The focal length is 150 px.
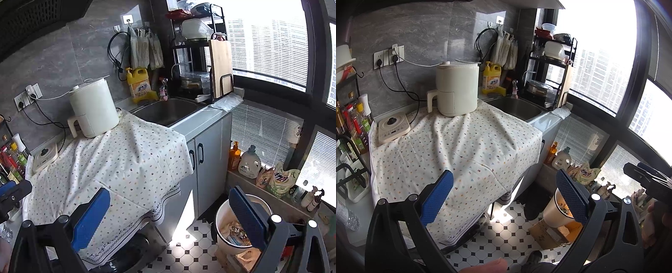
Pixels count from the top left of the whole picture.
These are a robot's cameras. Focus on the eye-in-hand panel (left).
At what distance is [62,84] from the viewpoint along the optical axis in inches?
26.64

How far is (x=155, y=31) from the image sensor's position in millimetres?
883

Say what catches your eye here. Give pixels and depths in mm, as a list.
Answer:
- white trash bin [228, 231]: 608 mm

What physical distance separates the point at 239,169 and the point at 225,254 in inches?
24.35

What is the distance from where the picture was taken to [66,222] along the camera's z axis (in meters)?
0.060

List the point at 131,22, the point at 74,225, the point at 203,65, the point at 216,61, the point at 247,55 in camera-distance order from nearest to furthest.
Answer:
the point at 74,225, the point at 216,61, the point at 247,55, the point at 131,22, the point at 203,65

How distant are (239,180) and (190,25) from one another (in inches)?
42.33

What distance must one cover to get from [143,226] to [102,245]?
23.2 cm

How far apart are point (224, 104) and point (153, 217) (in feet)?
2.102

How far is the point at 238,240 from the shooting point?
555 mm

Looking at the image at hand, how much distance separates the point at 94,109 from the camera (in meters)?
0.632

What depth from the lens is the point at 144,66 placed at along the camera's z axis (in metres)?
0.904

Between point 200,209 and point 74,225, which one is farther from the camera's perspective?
point 200,209

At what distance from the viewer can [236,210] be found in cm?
9.1

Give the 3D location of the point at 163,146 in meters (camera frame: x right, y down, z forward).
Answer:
(-0.017, 0.037, 0.536)

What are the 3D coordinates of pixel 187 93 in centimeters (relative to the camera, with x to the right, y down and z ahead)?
(12.0, -26.2, 88.5)

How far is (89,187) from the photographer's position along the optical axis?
16.28 inches

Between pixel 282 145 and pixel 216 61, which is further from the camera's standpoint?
pixel 282 145
